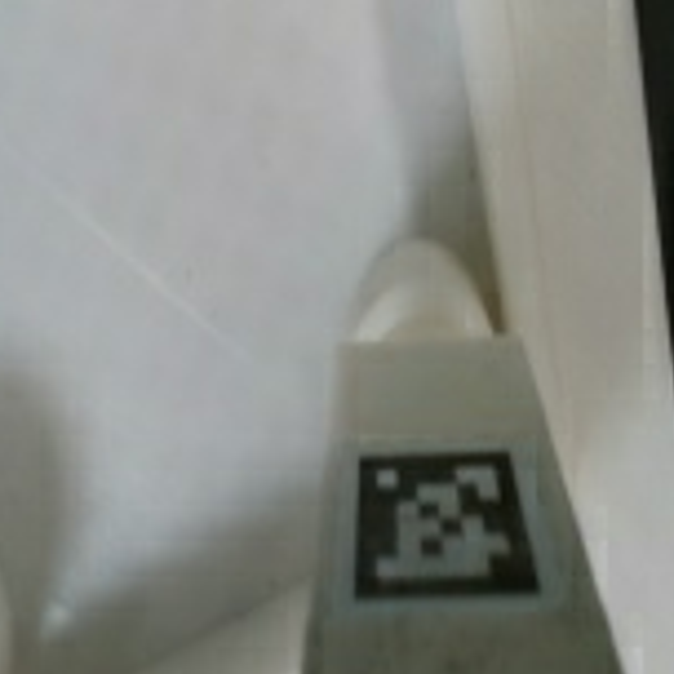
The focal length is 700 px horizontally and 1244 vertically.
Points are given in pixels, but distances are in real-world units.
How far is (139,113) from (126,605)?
65 millimetres

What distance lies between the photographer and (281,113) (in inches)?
6.03

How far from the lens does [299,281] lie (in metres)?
0.158

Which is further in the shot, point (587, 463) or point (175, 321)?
point (175, 321)

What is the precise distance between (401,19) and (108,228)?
68 millimetres

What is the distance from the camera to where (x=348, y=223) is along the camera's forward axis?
0.155 m

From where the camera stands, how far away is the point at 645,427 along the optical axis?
0.420ft

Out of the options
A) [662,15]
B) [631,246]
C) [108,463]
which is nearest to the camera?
[631,246]

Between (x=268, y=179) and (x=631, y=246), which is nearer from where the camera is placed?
(x=631, y=246)

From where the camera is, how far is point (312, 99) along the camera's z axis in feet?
0.500

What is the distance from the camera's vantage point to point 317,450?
16.2 cm

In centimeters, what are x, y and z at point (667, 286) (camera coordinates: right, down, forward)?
(7.4, -0.7, 15.2)

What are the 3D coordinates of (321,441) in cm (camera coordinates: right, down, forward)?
(-0.4, 1.4, 16.2)

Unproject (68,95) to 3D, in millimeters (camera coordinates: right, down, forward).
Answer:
(-56, -29, 156)

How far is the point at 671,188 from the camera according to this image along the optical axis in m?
0.150

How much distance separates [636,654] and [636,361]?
0.034 metres

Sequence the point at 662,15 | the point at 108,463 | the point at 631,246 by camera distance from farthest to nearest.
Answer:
the point at 108,463, the point at 662,15, the point at 631,246

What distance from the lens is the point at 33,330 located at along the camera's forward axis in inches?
6.42

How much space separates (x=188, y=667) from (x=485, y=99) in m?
0.098

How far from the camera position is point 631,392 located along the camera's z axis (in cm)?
12.7

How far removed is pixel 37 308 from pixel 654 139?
13.7cm

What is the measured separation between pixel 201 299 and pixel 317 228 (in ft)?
0.090
